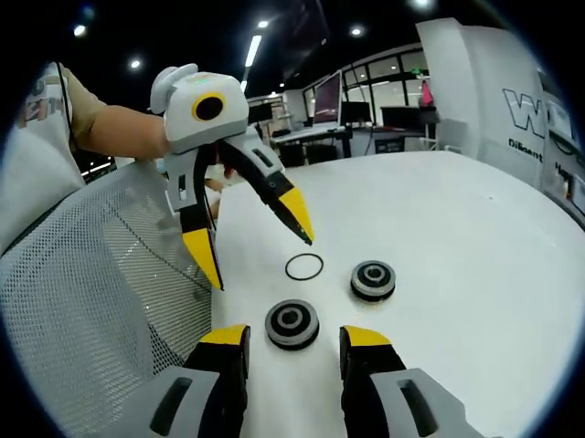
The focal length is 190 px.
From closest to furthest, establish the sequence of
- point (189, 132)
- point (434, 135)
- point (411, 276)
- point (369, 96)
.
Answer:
point (189, 132) → point (411, 276) → point (434, 135) → point (369, 96)

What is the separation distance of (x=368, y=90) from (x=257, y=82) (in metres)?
2.118

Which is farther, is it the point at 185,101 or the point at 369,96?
the point at 369,96

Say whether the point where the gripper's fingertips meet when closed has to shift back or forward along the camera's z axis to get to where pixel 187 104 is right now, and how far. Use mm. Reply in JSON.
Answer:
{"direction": "back", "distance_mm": 18}

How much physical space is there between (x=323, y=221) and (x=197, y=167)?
19.3 centimetres

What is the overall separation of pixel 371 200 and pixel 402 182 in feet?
0.417

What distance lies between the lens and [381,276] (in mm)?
154

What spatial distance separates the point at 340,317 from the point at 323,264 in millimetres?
70

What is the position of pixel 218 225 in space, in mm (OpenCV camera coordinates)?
(-143, -10, 340)

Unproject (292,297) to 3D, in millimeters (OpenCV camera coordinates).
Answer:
(-2, 64, 180)

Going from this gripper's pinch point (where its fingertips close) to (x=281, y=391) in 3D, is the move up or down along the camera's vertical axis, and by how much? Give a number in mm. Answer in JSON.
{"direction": "down", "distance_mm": 54}

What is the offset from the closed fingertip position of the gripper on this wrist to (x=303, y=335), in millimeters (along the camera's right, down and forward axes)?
(2, 15, 1)

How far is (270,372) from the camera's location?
0.387ft

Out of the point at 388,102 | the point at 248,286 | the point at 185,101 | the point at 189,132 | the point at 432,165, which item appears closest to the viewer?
the point at 185,101

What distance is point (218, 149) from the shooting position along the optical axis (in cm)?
17.1

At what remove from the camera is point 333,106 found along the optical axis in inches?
23.42

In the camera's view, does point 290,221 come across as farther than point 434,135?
No

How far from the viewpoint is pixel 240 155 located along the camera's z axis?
0.165m

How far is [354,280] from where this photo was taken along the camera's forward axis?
162 millimetres

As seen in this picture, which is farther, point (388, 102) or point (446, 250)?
point (388, 102)

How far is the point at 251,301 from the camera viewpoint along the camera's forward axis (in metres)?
0.183

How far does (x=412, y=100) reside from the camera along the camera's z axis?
6.160 feet

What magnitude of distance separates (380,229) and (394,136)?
5.531 ft

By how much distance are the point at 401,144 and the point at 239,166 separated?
6.066 feet

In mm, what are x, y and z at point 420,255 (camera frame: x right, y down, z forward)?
(147, 28, 190)

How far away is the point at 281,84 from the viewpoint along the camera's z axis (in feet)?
10.436

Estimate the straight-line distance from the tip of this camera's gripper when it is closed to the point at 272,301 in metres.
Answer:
0.060
